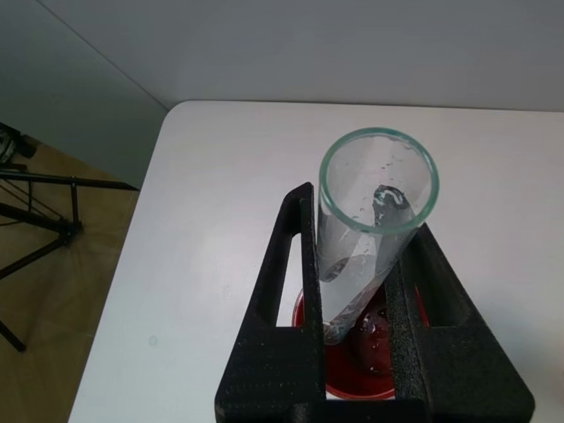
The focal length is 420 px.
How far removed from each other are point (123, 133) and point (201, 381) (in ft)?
1.37

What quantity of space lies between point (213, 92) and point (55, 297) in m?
1.29

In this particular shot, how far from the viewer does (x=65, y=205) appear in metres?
1.55

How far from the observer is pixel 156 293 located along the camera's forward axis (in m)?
0.40

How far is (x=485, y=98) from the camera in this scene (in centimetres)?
32.8

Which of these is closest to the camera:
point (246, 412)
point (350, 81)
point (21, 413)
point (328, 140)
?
point (246, 412)

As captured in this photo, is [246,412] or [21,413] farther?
[21,413]

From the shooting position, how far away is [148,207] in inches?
17.09

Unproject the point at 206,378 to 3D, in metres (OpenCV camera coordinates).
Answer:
(-0.064, 0.142, 0.357)

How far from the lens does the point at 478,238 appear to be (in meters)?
0.31

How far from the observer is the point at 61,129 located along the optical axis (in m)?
0.70

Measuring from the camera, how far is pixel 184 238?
0.41 metres

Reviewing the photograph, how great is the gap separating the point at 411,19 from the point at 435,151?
0.396 feet

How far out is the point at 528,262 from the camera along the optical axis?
0.970 feet

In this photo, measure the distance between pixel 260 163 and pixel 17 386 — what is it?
141.4 centimetres

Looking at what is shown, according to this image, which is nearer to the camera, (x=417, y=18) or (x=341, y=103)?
(x=417, y=18)

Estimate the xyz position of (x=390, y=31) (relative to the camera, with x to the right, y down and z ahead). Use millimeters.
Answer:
(74, -123, 279)
